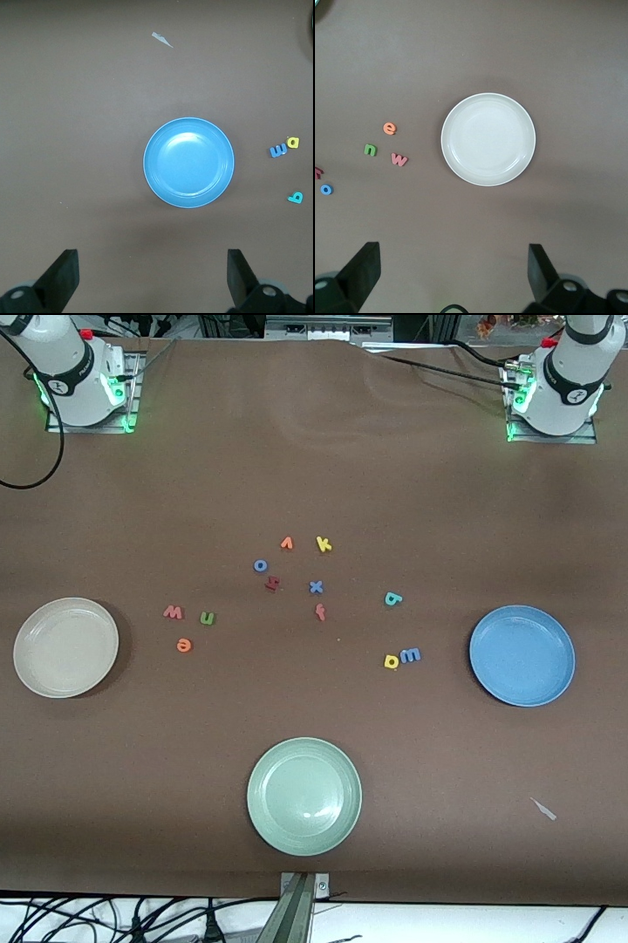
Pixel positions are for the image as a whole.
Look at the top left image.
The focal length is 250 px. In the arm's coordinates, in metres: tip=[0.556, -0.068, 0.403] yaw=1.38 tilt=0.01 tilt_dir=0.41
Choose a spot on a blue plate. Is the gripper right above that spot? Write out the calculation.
Blue plate: pixel (188, 163)
Spot straight below the gripper: (164, 169)
Error right in the image ≈ 0.056 m
Error up in the image ≈ 0.012 m
Image right, in the arm's axes = (cos(yaw), sin(yaw)) = (cos(1.38), sin(1.38)) = (0.190, 0.982)
Image up, in the arm's axes = (-sin(yaw), cos(yaw)) = (-0.982, 0.190)
Move = error right · image right + error up · image up = 0.056 · (0.190, 0.982) + 0.012 · (-0.982, 0.190) = (-0.001, 0.057) m
Target = tip + move = (0.556, -0.068) + (-0.001, 0.057) = (0.555, -0.011) m
Distance to move = √((-0.001)² + 0.057²) = 0.057 m
Lined up (within 0.02 m)? 0.057 ≥ 0.02, so no
